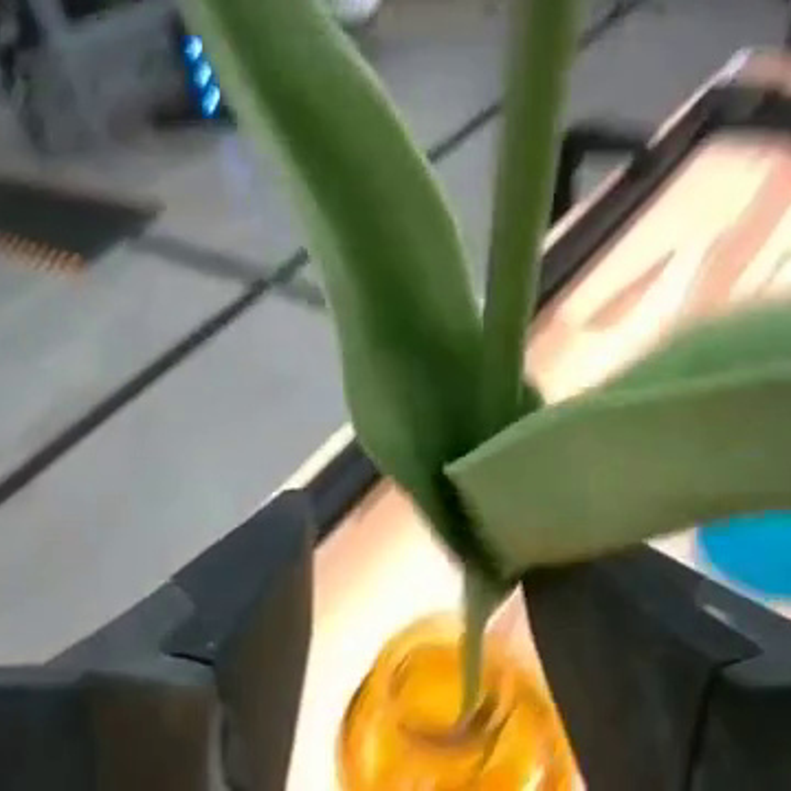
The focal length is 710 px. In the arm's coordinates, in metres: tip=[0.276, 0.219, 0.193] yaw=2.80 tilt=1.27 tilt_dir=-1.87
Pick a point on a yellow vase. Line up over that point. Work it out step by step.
Yellow vase: at (409, 750)
Where the gripper would land: (415, 526)
Gap right in the image ≈ -0.010 m
Gap up in the image ≈ 0.010 m, ignoring height (the point only appears below the landing spot because of the viewpoint)
Image right, in the arm's axes = (cos(yaw), sin(yaw)) = (cos(2.80), sin(2.80)) = (-0.942, 0.335)
Image up, in the arm's axes = (-sin(yaw), cos(yaw)) = (-0.335, -0.942)
Move = gap right × image right + gap up × image up = -0.010 × (-0.942, 0.335) + 0.010 × (-0.335, -0.942) = (0.006, -0.013) m
Target = tip + move = (0.276, 0.219) + (0.006, -0.013) = (0.282, 0.206) m
Distance to move = √(0.006² + (-0.013)²) = 0.014 m
Lined up before moving (within 0.02 m)? 0.014 < 0.02, so yes
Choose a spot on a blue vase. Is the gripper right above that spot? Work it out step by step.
Blue vase: at (785, 552)
Where the gripper would land: (415, 526)
Gap right in the image ≈ 0.138 m
Gap up in the image ≈ 0.111 m, ignoring height (the point only appears below the landing spot because of the viewpoint)
Image right, in the arm's axes = (cos(yaw), sin(yaw)) = (cos(2.80), sin(2.80)) = (-0.942, 0.335)
Image up, in the arm's axes = (-sin(yaw), cos(yaw)) = (-0.335, -0.942)
Move = gap right × image right + gap up × image up = 0.138 × (-0.942, 0.335) + 0.111 × (-0.335, -0.942) = (-0.167, -0.058) m
Target = tip + move = (0.276, 0.219) + (-0.167, -0.058) = (0.109, 0.161) m
Distance to move = √((-0.167)² + (-0.058)²) = 0.177 m
Lined up (within 0.02 m)? 0.177 ≥ 0.02, so no
